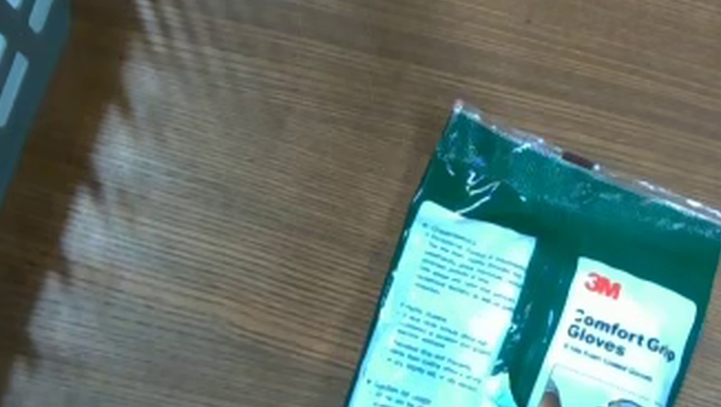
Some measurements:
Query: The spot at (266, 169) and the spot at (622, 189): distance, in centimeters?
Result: I'd say 15.8 centimeters.
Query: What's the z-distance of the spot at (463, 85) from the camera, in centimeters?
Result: Looks like 32.3 centimeters.
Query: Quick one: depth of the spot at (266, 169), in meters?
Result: Roughly 0.315 meters.
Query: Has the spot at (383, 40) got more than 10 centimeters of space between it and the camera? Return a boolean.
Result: true
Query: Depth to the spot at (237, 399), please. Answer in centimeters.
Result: 30.0 centimeters or so.
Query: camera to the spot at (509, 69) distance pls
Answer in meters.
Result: The camera is 0.325 meters from the spot at (509, 69).
